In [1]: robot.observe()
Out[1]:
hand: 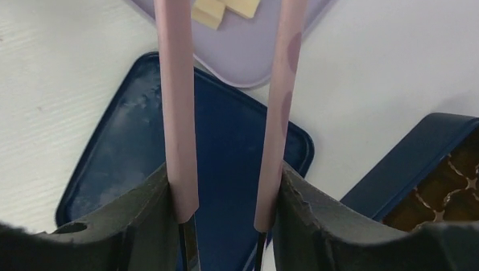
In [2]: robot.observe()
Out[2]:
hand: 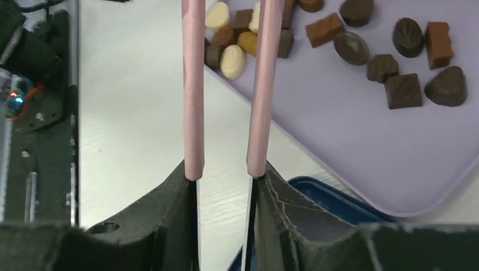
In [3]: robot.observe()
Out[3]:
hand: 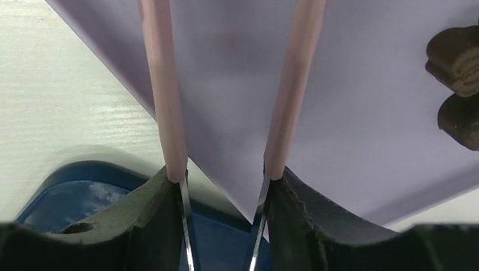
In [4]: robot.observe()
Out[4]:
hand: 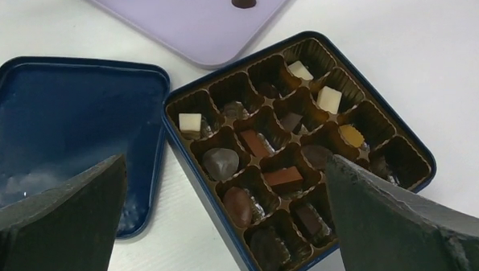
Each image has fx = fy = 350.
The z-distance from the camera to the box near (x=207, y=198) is 281 millimeters.
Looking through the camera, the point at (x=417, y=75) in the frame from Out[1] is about 352 millimeters away.
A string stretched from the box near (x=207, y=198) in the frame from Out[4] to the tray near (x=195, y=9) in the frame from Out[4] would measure 256 millimeters.
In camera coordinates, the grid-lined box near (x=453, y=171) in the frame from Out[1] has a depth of 320 millimeters.
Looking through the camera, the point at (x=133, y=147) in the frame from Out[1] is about 308 millimeters away.
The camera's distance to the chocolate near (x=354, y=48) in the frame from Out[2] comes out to 312 millimeters.
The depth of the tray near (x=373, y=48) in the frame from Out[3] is 136 millimeters.
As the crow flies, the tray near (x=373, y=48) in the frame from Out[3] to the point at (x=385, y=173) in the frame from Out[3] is 81 millimeters.
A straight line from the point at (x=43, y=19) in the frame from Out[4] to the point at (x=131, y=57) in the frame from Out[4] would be 126 millimeters long.
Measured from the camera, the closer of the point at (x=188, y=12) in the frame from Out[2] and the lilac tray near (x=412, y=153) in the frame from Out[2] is the point at (x=188, y=12) in the frame from Out[2].
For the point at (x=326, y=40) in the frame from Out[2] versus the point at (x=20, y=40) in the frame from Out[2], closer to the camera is the point at (x=326, y=40) in the frame from Out[2].
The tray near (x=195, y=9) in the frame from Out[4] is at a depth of 427 millimeters.
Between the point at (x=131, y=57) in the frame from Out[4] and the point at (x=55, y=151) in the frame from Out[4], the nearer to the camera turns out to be the point at (x=55, y=151) in the frame from Out[4].
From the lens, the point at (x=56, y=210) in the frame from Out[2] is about 408 millimeters away.
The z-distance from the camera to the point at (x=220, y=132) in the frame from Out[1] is 321 millimeters.
